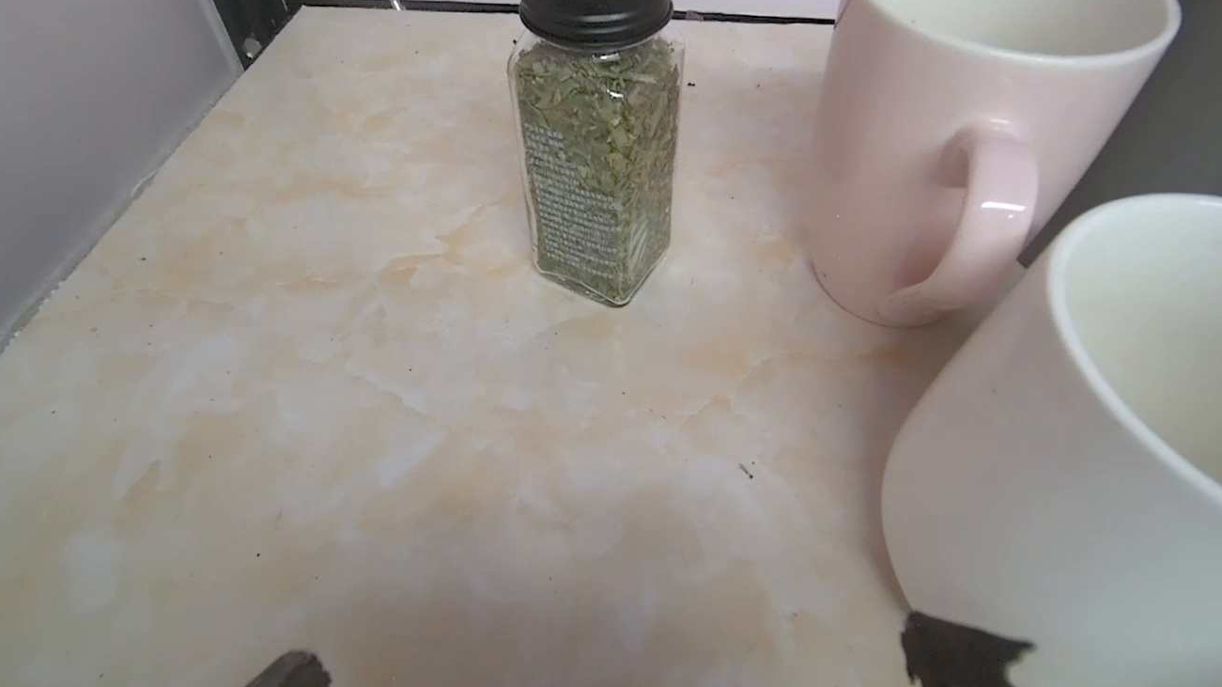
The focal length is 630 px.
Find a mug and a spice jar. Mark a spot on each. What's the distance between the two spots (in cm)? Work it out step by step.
Mug: pixel (941, 171), depth ≈ 16.4 cm
Spice jar: pixel (597, 57), depth ≈ 16.9 cm
Gap in the image plane ≈ 9.4 cm
Depth gap = 16.9 - 16.4 = 0.5 cm
Total distance = √(gap in the image plane² + depth gap²) = √(9.4² + 0.5²) = 9.4 cm
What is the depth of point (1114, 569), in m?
0.105
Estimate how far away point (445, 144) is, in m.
0.299
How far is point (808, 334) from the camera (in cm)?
22.6
